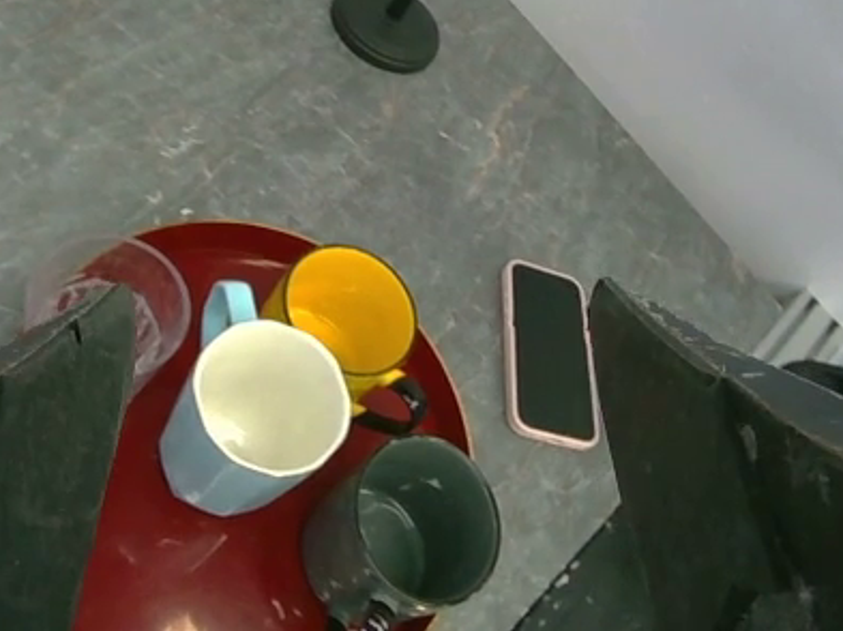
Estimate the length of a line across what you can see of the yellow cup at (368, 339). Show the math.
Actual size: about 11.6 cm
Edge pixels: (298, 261), (426, 403)
Size in the image = sqrt((426 - 298)^2 + (403 - 261)^2) = 191 px
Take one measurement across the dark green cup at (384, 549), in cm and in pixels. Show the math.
Actual size: about 11.2 cm
Edge pixels: (318, 595), (486, 479)
Size in the image = sqrt((486 - 318)^2 + (595 - 479)^2) = 204 px
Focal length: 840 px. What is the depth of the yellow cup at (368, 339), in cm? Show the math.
Distance = focal length * actual size / size in the image = 840 * 11.6 / 191 = 51.0 cm
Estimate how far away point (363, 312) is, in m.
0.555
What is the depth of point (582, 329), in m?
0.690
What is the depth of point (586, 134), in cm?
86.6
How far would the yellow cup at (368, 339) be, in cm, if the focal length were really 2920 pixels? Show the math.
Distance = focal length * actual size / size in the image = 2920 * 11.6 / 191 = 177.3 cm
